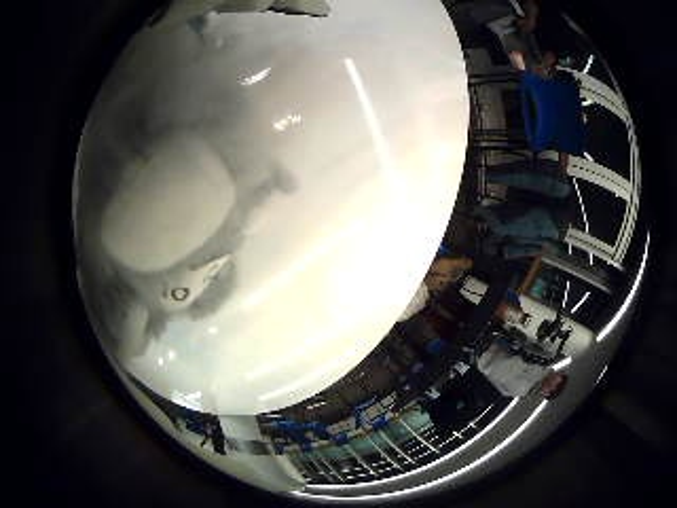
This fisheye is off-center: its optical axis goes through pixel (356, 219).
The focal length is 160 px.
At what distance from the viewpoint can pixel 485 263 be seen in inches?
30.61

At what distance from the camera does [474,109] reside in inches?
51.49

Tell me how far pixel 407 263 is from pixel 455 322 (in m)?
1.406

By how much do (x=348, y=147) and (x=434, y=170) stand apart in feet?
0.271

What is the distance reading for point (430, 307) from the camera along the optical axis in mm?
1299

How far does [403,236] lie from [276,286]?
4.00 inches

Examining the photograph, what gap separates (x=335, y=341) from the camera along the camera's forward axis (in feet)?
0.419

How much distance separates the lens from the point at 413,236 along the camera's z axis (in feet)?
0.442

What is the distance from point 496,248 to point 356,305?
1.423 m

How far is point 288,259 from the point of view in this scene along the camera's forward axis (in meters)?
0.087

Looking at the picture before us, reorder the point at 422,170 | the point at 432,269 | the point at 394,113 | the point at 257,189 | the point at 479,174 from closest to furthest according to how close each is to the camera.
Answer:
the point at 257,189 → the point at 394,113 → the point at 422,170 → the point at 432,269 → the point at 479,174

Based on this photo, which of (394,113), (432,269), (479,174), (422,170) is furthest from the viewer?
(479,174)

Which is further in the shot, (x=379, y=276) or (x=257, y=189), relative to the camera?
(x=379, y=276)

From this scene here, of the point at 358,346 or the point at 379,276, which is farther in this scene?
the point at 358,346

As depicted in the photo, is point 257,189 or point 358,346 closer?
point 257,189

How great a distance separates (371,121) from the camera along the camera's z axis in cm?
8.8

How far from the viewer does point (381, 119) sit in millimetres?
91

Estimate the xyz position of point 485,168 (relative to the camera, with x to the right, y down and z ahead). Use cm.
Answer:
(88.9, -33.4, 90.4)

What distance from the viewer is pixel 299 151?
74mm

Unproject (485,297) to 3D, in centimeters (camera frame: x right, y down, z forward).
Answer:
(65.3, 42.7, 61.9)

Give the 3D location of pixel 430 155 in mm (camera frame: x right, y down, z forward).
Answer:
(58, -50, 120)

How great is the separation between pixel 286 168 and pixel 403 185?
0.079 meters

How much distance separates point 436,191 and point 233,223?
0.153 m
